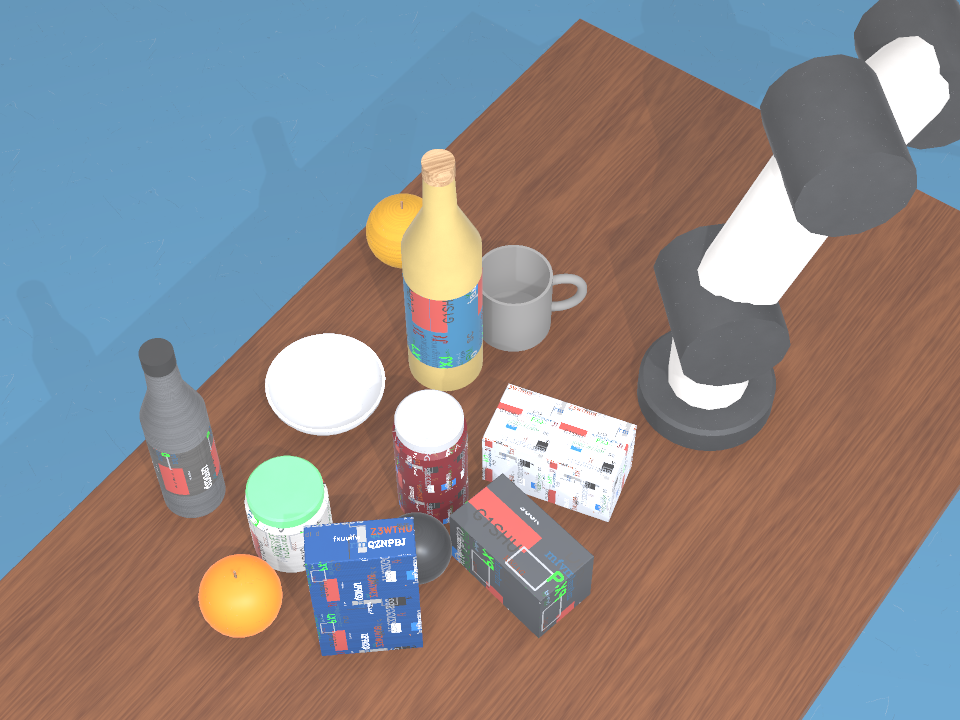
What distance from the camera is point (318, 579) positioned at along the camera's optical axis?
1.410 m

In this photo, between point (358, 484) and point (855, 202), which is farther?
point (358, 484)

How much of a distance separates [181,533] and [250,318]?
1096mm

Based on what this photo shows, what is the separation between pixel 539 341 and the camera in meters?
1.730

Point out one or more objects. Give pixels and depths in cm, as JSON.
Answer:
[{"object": "mug", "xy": [518, 285], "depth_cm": 175.8}, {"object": "box", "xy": [521, 555], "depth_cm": 150.4}]

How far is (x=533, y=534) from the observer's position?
1.516 metres

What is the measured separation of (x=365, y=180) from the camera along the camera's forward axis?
2.840 metres

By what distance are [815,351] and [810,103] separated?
1.330ft

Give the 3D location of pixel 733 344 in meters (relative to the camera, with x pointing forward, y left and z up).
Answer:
(1.525, -0.230, 0.014)

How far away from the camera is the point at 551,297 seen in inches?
66.99

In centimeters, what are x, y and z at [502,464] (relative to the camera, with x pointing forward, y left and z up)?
(159.9, -2.1, -10.0)

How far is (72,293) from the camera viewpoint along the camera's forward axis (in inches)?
106.41

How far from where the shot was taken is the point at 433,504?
156.8 centimetres

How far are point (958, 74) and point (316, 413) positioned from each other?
0.690 meters

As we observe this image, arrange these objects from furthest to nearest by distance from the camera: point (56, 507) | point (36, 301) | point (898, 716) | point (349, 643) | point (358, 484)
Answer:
point (36, 301) → point (56, 507) → point (898, 716) → point (358, 484) → point (349, 643)

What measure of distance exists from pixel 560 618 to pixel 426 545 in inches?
5.62

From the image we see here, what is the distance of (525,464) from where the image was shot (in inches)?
62.32

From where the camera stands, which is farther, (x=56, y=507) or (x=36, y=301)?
(x=36, y=301)
